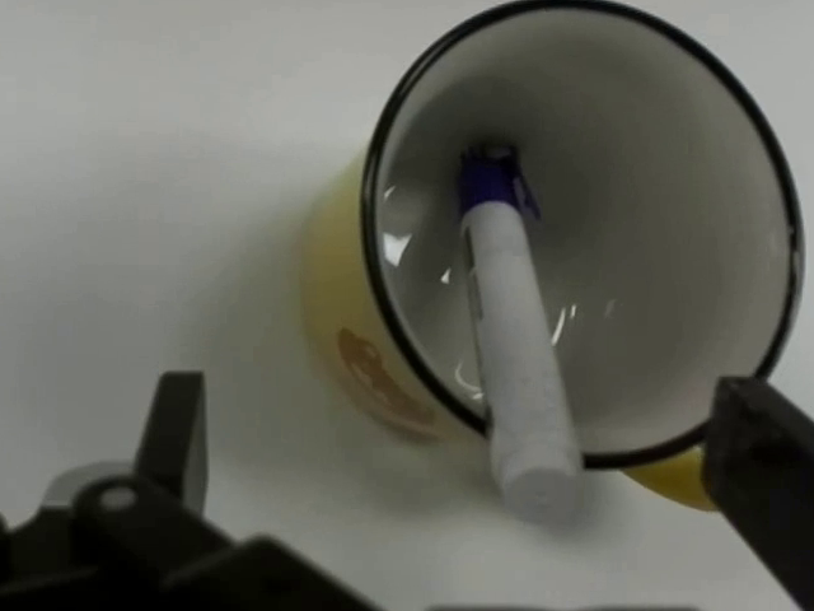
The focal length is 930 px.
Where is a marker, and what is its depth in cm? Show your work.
Pixel: (517, 334)
Edges: (477, 344), (549, 334)
Span in the image = √((549 - 477)² + (344 - 334)²) = 73 px
Real span ≈ 1.3 cm
Distance = focal length · real span / span in the image = 930 · 1.3 / 73 = 16.6 cm
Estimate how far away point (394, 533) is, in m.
0.254
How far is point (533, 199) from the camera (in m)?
0.232
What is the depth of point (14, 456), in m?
0.237
